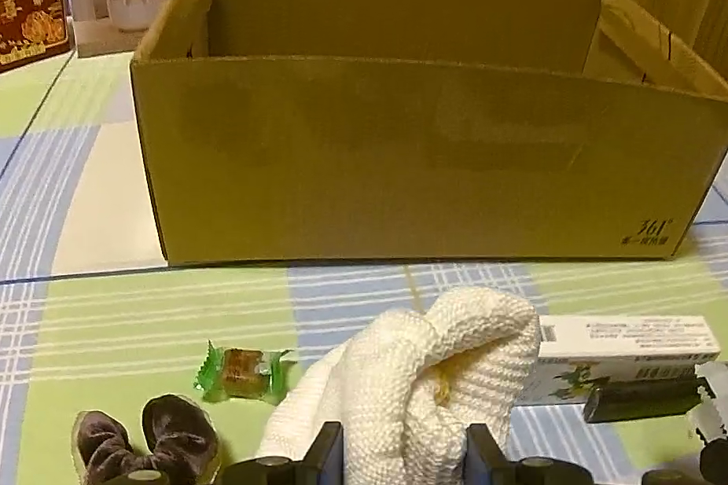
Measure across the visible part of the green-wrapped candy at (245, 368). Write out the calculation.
Physical span ~ 2.4 cm
Endpoints: (242, 398), (247, 349)
Span in pixels = sqrt((247 - 242)**2 + (398 - 349)**2) = 49 px
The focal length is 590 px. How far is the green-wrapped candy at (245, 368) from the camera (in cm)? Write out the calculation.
Depth = focal length * physical span / span in pixels = 590 * 2.4 / 49 = 28.9 cm
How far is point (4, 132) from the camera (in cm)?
39.6
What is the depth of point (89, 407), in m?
0.25
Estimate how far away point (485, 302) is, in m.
0.16
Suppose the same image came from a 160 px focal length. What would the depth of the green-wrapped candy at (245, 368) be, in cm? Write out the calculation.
Depth = focal length * physical span / span in pixels = 160 * 2.4 / 49 = 7.8 cm
